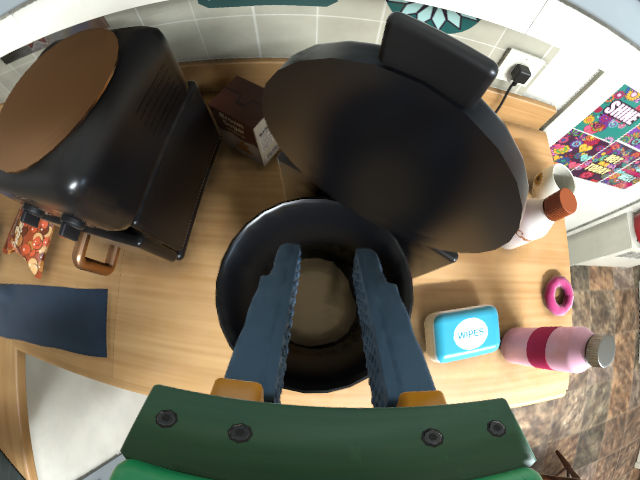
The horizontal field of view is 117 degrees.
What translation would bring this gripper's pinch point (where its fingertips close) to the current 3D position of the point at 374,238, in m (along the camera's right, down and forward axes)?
(0.040, -0.012, 0.082)

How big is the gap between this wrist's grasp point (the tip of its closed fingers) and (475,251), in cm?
8.8

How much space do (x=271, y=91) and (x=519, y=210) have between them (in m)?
0.125

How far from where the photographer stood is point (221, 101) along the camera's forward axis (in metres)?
0.458

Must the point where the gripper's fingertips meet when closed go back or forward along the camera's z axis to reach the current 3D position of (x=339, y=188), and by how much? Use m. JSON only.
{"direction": "forward", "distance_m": 0.039}

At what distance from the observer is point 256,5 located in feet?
1.334

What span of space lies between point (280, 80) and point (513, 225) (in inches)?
4.84

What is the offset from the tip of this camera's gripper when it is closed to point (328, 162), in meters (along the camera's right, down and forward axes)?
(0.001, -0.056, 0.012)

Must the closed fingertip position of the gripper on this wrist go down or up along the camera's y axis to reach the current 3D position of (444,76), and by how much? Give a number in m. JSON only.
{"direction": "up", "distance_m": 0.060}

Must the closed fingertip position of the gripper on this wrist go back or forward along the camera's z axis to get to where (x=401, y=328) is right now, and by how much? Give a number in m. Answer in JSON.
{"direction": "back", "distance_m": 0.067}

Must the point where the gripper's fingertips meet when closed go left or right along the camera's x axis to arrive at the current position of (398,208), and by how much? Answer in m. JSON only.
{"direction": "right", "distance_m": 0.043}

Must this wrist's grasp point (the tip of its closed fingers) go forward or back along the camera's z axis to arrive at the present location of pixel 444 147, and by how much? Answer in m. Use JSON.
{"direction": "back", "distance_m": 0.060}

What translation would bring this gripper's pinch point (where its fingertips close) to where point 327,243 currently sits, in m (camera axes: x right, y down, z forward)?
(0.003, -0.008, 0.135)

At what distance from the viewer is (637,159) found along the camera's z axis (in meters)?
0.625

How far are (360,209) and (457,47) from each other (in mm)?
154

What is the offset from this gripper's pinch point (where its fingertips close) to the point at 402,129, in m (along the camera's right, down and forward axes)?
(0.028, -0.054, -0.054)

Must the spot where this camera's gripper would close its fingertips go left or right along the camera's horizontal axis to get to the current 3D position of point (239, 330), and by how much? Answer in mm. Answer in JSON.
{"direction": "left", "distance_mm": 66}

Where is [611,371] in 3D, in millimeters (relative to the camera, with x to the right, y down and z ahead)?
(1964, 886, 1320)

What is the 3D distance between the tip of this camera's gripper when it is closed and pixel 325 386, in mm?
102

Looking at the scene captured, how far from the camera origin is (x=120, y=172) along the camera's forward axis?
0.292 metres
